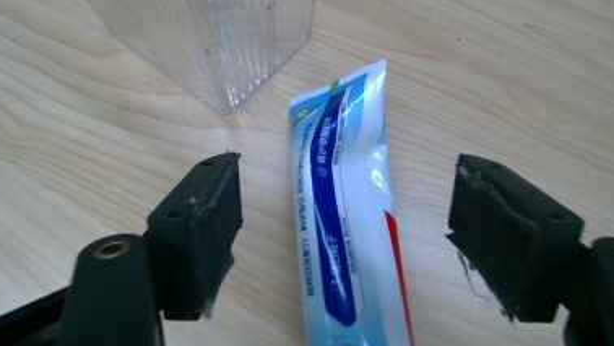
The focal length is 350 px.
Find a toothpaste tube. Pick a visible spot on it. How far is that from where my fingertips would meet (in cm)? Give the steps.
Where the fingertips would meet: pixel (345, 186), depth ≈ 11.2 cm
Toothpaste tube: pixel (358, 325), depth ≈ 12.3 cm
Ahead = object depth - fingertip depth = 12.3 - 11.2 = 1.1 cm
Right of the fingertips ≈ 0.5 cm
Down from the fingertips ≈ 5.0 cm
Total distance = √(ahead² + right² + down²) = √(1.1² + 0.5² + 5.0²) = 5.1 cm
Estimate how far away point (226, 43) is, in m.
0.149
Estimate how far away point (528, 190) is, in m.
0.077
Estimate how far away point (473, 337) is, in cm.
15.4
